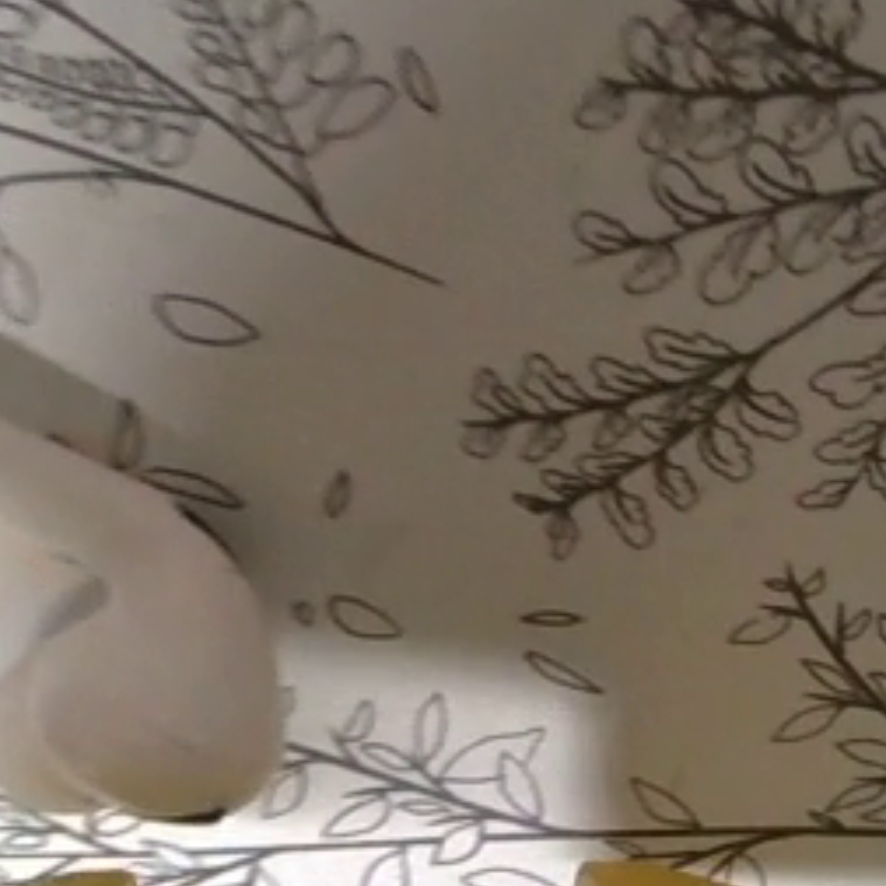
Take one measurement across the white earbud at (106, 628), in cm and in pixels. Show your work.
True size ≈ 2.7 cm
Edges: (48, 440), (165, 818)
Size in the image = sqrt((165 - 48)^2 + (818 - 440)^2) = 396 px
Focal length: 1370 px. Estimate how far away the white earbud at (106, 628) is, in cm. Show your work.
Depth = focal length * true size / size in the image = 1370 * 2.7 / 396 = 9.3 cm
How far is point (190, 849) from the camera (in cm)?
10.5
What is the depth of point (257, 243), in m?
0.084
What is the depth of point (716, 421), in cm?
8.5
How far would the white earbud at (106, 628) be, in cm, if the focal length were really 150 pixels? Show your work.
Depth = focal length * true size / size in the image = 150 * 2.7 / 396 = 1.0 cm
